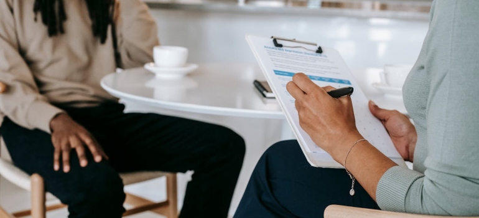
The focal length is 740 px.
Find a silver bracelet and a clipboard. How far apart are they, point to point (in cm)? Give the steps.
Silver bracelet: pixel (347, 171), depth ≈ 114.7 cm
Clipboard: pixel (322, 75), depth ≈ 134.2 cm
Difference in the image plane ≈ 16.0 cm
Depth difference = 134.2 - 114.7 = 19.5 cm
Total distance = √(difference in the image plane² + depth difference²) = √(16.0² + 19.5²) = 25.2 cm
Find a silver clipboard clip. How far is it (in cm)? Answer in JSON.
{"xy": [296, 41], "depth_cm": 142.1}
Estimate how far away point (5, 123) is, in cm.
169.1
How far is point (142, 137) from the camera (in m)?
1.753
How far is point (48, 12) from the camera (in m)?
1.735
